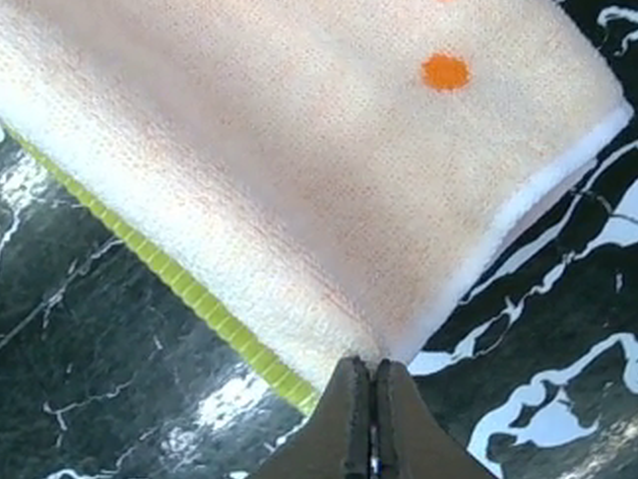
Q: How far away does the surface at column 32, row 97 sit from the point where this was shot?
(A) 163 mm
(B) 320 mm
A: A
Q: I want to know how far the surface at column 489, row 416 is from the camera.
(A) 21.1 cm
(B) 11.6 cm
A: A
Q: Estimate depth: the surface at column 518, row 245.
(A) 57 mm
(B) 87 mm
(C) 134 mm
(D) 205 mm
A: D
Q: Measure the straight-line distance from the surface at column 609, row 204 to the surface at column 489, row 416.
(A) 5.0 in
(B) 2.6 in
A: B
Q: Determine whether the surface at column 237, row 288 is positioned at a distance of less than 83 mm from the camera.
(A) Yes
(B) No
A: B
